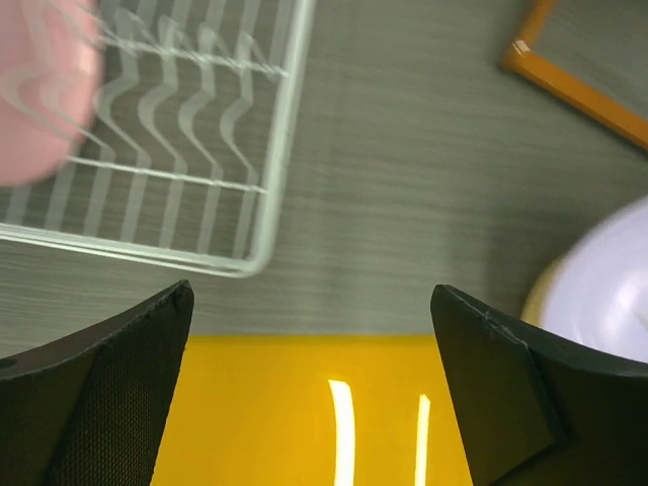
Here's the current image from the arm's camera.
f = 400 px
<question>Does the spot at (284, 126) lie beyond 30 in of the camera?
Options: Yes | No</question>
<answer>No</answer>
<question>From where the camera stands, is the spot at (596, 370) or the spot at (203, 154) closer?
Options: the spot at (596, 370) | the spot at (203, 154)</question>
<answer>the spot at (596, 370)</answer>
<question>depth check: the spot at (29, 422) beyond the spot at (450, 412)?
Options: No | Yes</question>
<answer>No</answer>
